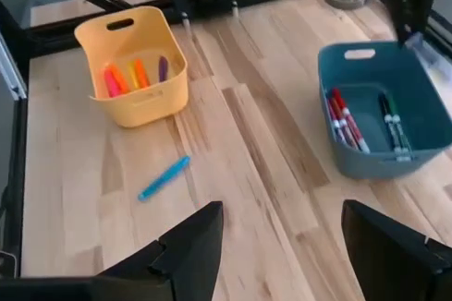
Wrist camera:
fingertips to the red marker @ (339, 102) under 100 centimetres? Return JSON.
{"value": true}
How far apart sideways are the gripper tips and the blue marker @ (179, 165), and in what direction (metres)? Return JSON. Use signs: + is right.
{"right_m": -0.123}
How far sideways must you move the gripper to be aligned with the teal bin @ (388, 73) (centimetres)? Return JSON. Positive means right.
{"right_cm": 19.9}
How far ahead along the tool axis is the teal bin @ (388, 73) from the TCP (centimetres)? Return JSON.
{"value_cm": 40.3}
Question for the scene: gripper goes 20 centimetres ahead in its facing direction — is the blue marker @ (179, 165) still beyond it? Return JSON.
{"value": true}
